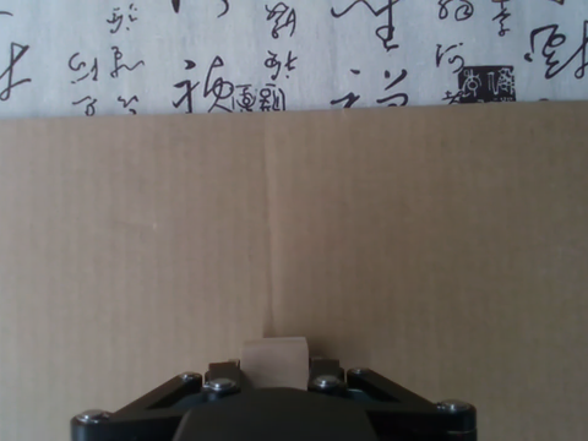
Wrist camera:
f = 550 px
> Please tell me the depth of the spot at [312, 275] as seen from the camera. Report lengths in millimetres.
285
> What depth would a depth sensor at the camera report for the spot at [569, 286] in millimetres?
288
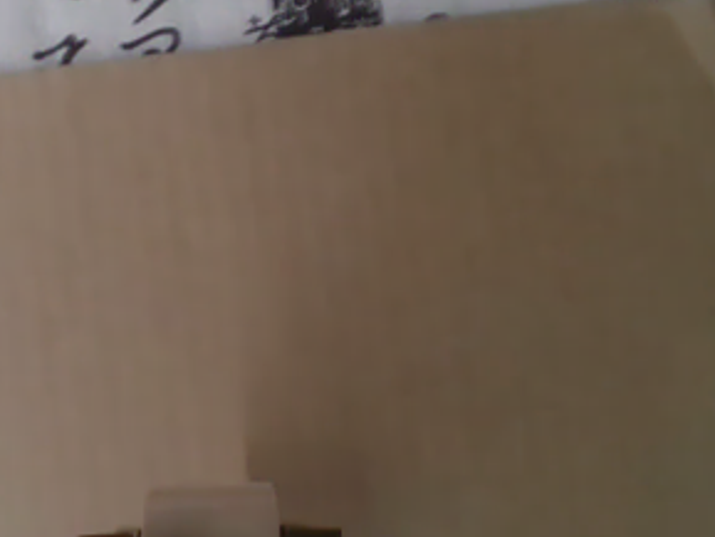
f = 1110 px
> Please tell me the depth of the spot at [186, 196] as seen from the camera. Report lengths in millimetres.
299
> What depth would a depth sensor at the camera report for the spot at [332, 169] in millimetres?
304
